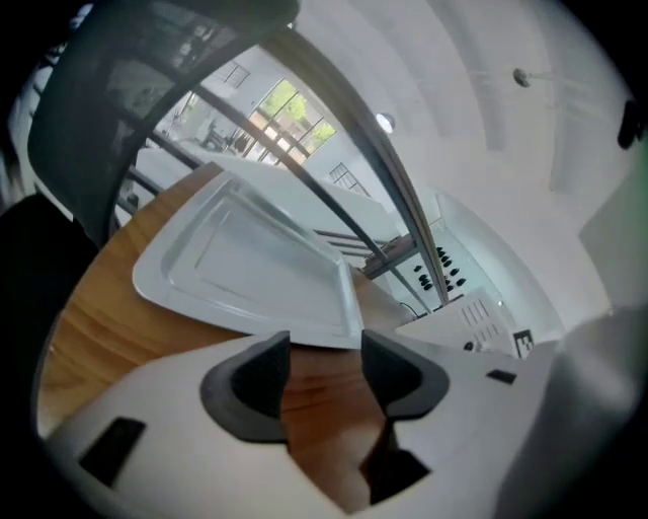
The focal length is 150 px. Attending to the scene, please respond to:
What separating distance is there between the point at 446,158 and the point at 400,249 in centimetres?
368.5

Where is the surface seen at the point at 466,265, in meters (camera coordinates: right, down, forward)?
(3.507, 0.168, 3.005)

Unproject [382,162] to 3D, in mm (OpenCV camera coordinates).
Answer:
(151, -252, 351)

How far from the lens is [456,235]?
3458 mm

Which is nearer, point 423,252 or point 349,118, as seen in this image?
point 349,118

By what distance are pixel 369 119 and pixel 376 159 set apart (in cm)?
10.5

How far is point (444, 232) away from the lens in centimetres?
372.7

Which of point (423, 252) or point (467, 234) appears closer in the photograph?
point (423, 252)

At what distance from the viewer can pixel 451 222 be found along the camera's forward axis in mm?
3375

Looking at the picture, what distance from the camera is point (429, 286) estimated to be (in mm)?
3452

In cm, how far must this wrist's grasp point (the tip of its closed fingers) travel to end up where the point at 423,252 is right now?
70.0

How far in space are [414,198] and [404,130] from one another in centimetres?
564.0

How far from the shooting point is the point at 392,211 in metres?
3.231

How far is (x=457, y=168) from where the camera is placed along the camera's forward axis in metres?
2.236

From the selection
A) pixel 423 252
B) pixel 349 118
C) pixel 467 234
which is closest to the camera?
pixel 349 118

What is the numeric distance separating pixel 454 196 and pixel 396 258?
2.662m

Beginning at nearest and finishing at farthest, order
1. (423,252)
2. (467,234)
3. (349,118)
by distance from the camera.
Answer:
1. (349,118)
2. (423,252)
3. (467,234)

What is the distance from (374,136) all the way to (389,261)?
52.4 cm

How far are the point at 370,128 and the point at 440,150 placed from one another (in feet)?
13.971

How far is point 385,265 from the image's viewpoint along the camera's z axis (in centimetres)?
69.6

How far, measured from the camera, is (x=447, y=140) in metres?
2.630

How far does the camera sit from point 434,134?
2.827 meters

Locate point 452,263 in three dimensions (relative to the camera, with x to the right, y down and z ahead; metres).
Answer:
(3.273, 0.122, 3.283)

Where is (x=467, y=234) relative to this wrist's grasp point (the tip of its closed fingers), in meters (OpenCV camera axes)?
(3.474, -0.634, 2.819)
